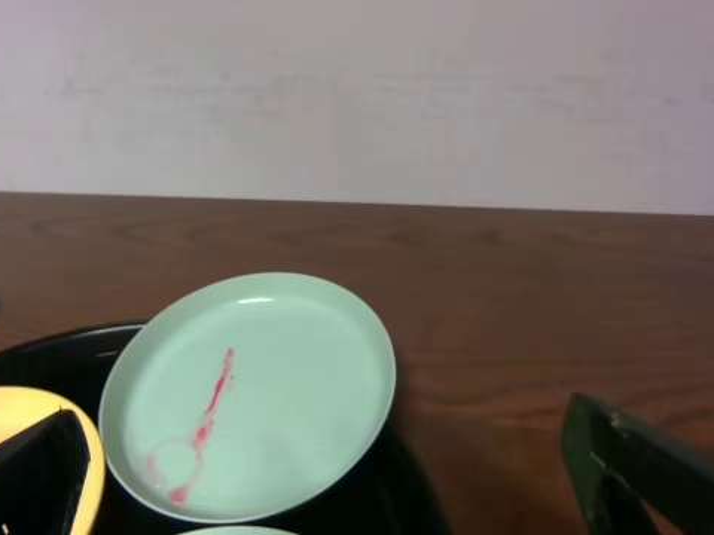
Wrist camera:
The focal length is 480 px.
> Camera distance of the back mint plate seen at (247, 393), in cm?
Maybe 30.5 cm.
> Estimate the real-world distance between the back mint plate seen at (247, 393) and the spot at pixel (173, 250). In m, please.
They're about 0.259 m apart.
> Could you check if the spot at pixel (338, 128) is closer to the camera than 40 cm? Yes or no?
no
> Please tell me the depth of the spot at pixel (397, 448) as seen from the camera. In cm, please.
I'd say 27.7 cm.
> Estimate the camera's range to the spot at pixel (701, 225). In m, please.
It's about 0.587 m away.
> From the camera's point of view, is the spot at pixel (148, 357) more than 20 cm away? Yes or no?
yes
